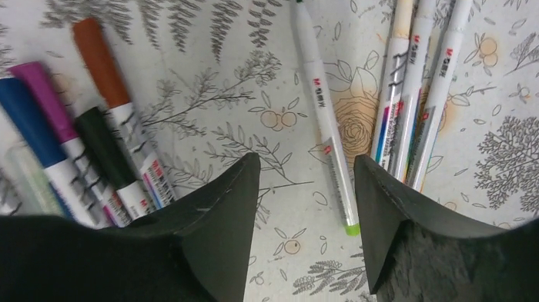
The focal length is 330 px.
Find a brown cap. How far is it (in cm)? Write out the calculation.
Pixel: (88, 38)
Endpoints: (81, 21), (117, 105)
Apparent span = sqrt((117 - 81)^2 + (105 - 21)^2) = 91 px
Real span: about 4.1 cm
Depth = focal length * real span / apparent span = 330 * 4.1 / 91 = 14.9 cm
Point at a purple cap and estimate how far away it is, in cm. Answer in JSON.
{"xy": [28, 71], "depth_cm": 14.9}
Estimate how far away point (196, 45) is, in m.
0.168
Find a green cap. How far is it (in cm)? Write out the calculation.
Pixel: (105, 154)
Endpoints: (84, 114), (123, 187)
Apparent span = sqrt((123 - 84)^2 + (187 - 114)^2) = 83 px
Real span: about 4.0 cm
Depth = focal length * real span / apparent span = 330 * 4.0 / 83 = 15.9 cm
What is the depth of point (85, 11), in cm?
15.8
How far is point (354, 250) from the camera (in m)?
0.199
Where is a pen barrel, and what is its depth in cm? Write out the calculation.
Pixel: (313, 68)
Endpoints: (312, 61), (351, 225)
Apparent span = sqrt((351 - 312)^2 + (225 - 61)^2) = 169 px
Real span: about 9.4 cm
Depth = focal length * real span / apparent span = 330 * 9.4 / 169 = 18.4 cm
